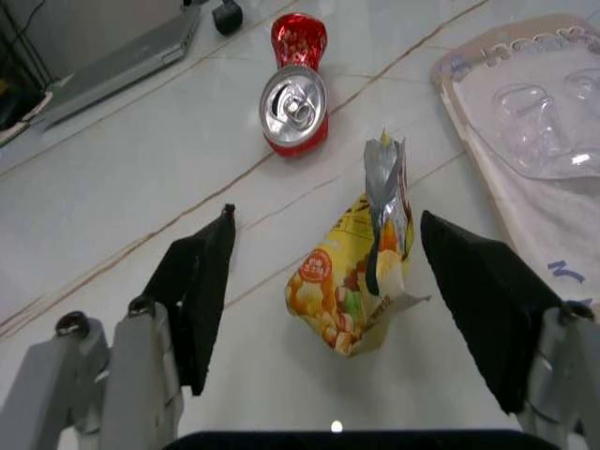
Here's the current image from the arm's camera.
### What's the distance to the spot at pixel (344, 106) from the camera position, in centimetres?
27.1 cm

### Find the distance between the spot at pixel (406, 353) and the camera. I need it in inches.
5.7 in

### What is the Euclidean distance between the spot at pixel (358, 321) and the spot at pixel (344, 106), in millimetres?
178 mm

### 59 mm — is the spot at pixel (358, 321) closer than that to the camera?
no

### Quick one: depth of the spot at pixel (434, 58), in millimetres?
264 mm

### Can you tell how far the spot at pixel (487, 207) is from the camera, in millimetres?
168 mm

